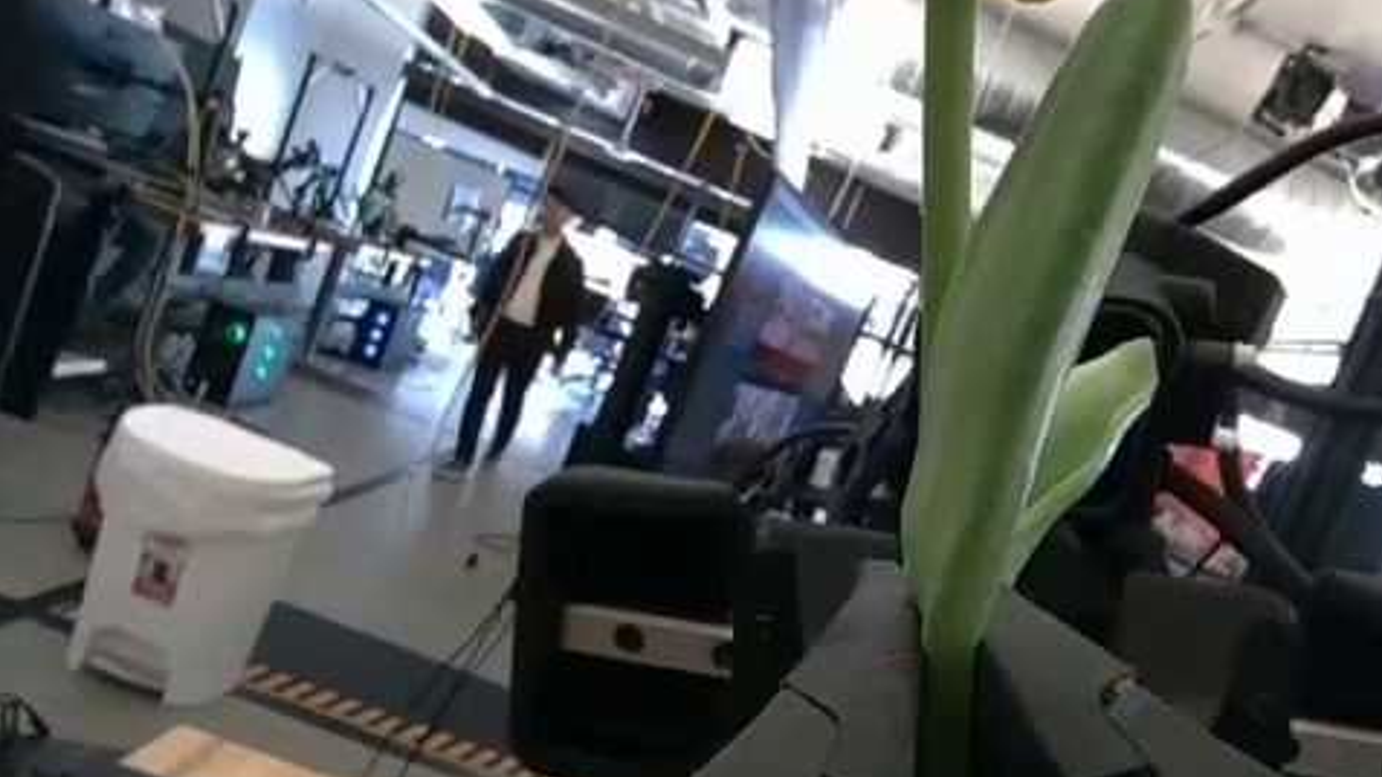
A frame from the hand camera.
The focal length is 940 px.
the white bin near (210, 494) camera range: 2.15 m
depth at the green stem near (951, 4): 0.11 m
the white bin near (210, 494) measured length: 0.66 m
